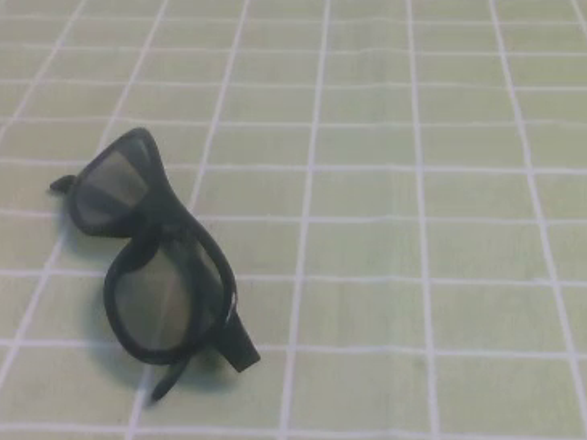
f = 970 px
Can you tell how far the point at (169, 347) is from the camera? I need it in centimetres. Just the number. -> 33.5
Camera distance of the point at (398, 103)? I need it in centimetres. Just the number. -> 47.6
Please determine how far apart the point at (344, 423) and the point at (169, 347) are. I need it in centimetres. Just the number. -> 7.0
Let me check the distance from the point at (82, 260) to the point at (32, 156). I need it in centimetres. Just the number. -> 8.7
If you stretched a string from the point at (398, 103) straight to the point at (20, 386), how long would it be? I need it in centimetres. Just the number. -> 23.6
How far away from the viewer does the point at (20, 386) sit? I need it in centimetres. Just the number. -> 32.3
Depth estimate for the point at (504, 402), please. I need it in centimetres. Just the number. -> 30.7
